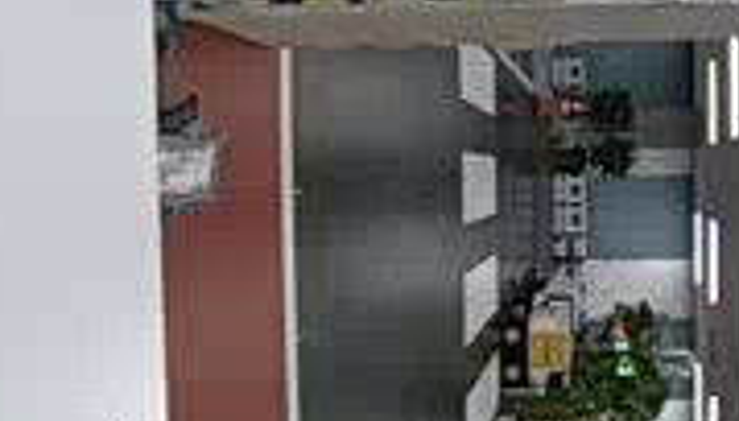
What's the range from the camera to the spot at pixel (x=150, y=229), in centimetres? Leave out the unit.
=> 58.5
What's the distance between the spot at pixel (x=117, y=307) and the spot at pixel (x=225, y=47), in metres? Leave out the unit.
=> 2.338
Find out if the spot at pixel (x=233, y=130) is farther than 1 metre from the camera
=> Yes
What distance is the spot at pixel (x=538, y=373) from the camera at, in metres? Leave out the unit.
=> 8.710
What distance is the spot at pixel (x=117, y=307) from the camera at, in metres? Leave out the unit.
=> 0.552
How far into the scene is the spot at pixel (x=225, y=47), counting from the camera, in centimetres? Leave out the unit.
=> 280.9
